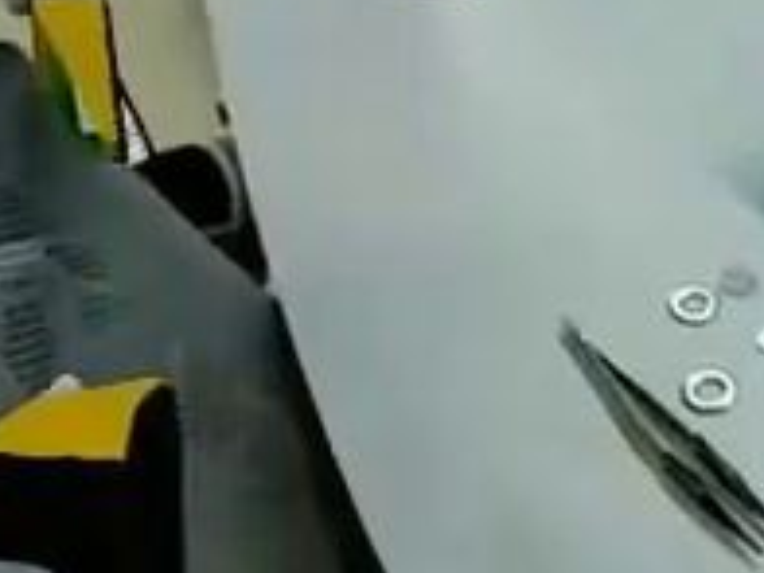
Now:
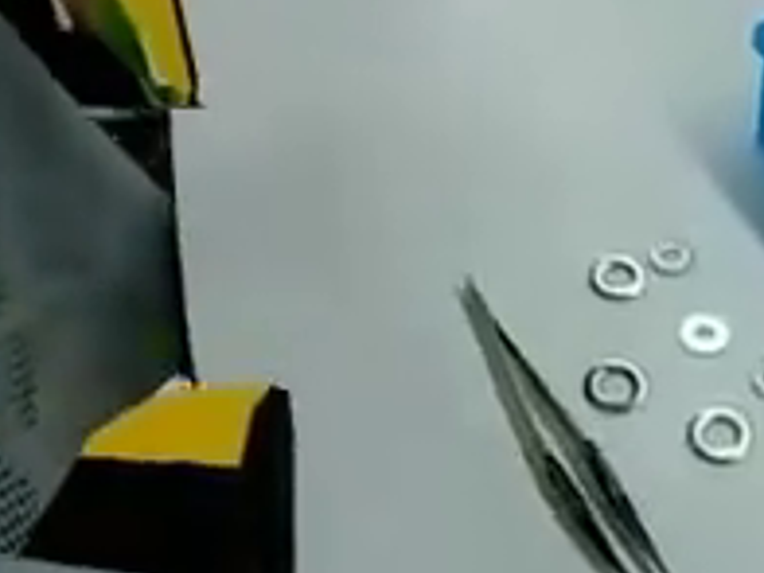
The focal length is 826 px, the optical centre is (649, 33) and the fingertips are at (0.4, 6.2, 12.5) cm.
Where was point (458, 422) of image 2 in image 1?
[577, 437]
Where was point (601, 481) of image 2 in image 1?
[713, 468]
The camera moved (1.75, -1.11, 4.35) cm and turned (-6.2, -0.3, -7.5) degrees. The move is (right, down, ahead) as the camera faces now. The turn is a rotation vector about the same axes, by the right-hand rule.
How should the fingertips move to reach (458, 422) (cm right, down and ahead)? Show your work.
In image 1: (577, 437)
Lens distortion: large, but it has little effect on this depth
Without the rotation = (577, 437) rotated by (6.2, 0.3, 7.5) degrees = (540, 320)
Parallax in y = 320 - 422 = -102 px
Pixels from centre = 320 - 33 = 287 px
Depth = (focal length * move down - pixels from centre * move ahead) / parallax = (826 * (-1.11) - 287 * 4.35) / (-102) = (-916.86 - 1248.45) / (-102) = -2165.31 / (-102) = 21.2 cm
Right of the camera ~ -5.5 cm
Down from the camera ~ 11.0 cm
From the fingertips = (right, down, depth) - fingertips = (-5.5, 11.0, 21.2) - (0.4, 6.2, 12.5) = (-5.9, 4.8, 8.7) cm
Would the fingertips close on that exact spot? no
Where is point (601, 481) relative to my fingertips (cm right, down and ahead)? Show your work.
In image 1: (713, 468)
Lens distortion: large, but it has little effect on this depth
Without the rotation = (713, 468) rotated by (6.2, 0.3, 7.5) degrees = (665, 364)
Parallax in y = 364 - 481 = -117 px
Pixels from centre = 364 - 33 = 331 px
Depth = (focal length * move down - pixels from centre * move ahead) / parallax = (826 * (-1.11) - 331 * 4.35) / (-117) = (-916.86 - 1439.85) / (-117) = -2356.71 / (-117) = 20.1 cm
Right of the camera ~ -1.3 cm
Down from the camera ~ 12.2 cm
From the fingertips = (right, down, depth) - fingertips = (-1.3, 12.2, 20.1) - (0.4, 6.2, 12.5) = (-1.7, 6.0, 7.6) cm
Would the fingertips close on that exact spot? no
